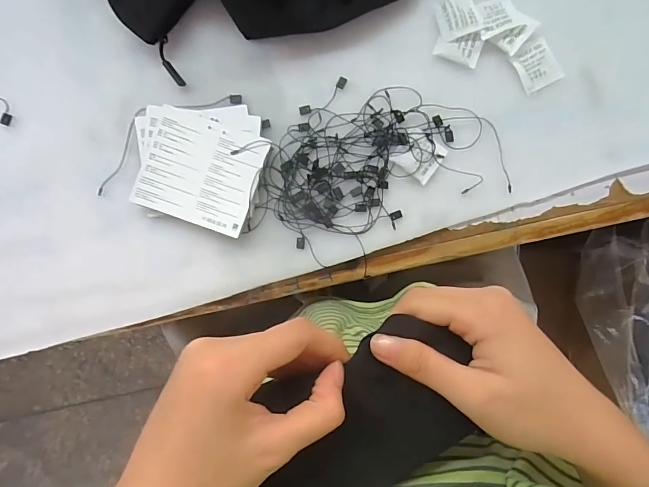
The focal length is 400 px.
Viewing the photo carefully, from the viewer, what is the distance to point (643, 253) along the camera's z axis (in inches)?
20.20

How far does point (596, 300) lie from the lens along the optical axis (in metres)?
0.53

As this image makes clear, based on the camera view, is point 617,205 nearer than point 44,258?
Yes

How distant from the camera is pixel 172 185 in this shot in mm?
367

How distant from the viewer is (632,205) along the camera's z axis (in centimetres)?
35.3

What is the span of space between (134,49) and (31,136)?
0.394 feet

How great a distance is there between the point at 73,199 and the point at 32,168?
0.144 ft

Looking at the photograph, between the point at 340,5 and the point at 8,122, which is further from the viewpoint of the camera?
the point at 8,122

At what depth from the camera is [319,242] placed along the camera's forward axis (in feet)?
1.19

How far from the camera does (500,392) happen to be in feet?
0.59

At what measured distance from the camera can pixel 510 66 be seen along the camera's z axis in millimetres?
355

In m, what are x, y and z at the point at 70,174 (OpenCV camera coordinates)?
(-0.226, -0.062, 0.388)

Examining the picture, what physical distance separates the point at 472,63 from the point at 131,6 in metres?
0.30

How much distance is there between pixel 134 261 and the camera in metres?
0.39

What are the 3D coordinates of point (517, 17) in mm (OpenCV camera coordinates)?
(175, -204, 349)

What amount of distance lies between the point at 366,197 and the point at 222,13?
0.21 m

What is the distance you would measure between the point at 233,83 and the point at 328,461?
1.032 ft

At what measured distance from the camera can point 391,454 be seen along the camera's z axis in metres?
0.22

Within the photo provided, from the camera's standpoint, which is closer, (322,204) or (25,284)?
(322,204)

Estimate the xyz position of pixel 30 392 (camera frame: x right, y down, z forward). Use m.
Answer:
(-0.765, 0.391, 1.144)

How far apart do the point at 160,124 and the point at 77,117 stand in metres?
0.08
